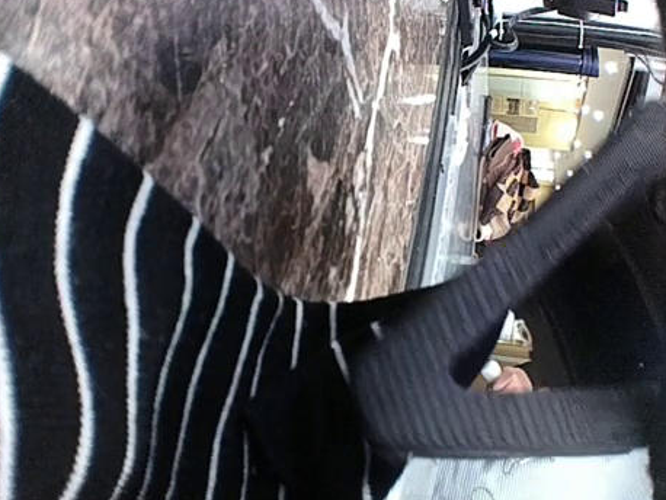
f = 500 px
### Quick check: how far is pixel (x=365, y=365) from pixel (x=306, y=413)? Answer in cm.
1.5 cm

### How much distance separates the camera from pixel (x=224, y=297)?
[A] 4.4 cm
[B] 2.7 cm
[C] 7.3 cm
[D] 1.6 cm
[C]

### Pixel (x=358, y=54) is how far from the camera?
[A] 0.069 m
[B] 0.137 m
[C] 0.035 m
[B]

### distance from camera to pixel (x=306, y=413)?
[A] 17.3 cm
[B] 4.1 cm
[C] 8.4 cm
[C]

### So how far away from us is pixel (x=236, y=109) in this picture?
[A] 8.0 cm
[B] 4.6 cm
[A]

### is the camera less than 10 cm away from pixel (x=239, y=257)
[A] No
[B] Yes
[B]

